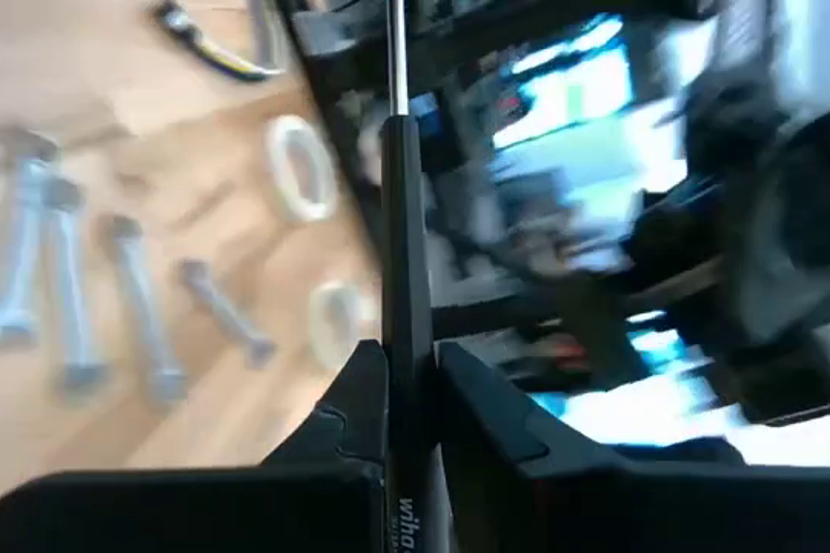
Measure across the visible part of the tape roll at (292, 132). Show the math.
Actual size: about 11.4 cm
Edge pixels: (291, 115), (312, 221)
Size in pixels = sqrt((312 - 291)^2 + (221 - 115)^2) = 108 px
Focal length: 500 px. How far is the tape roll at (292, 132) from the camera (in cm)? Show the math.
Depth = focal length * actual size / size in pixels = 500 * 11.4 / 108 = 52.8 cm
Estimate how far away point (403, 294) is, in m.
0.099
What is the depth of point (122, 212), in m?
0.321
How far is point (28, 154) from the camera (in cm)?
27.1
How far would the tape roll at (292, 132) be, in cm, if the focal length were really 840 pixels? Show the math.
Depth = focal length * actual size / size in pixels = 840 * 11.4 / 108 = 88.7 cm
